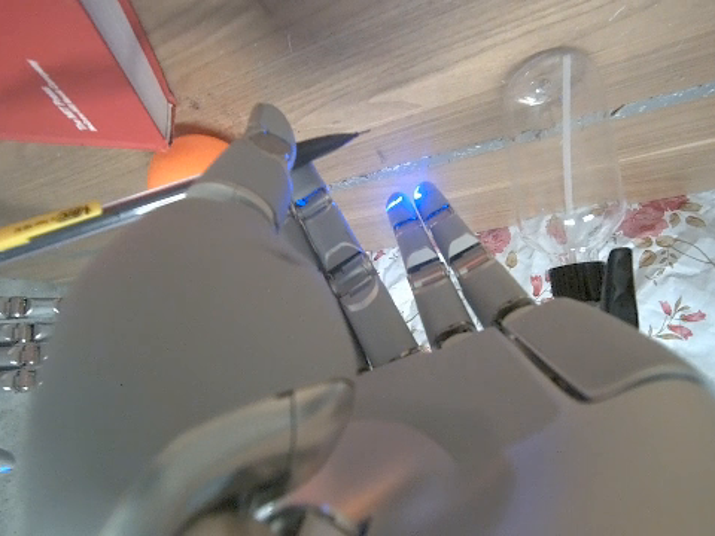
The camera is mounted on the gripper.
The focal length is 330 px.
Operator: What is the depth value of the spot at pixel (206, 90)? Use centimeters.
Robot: The depth is 22.9 cm.
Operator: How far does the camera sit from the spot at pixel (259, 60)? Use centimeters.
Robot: Roughly 20.6 cm.
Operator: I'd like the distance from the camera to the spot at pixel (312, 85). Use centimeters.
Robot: I'd estimate 22.4 cm.
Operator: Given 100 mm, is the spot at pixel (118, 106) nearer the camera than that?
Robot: no
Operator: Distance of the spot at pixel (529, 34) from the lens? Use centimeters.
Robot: Around 18.5 cm.
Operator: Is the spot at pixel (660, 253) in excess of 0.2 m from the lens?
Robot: yes
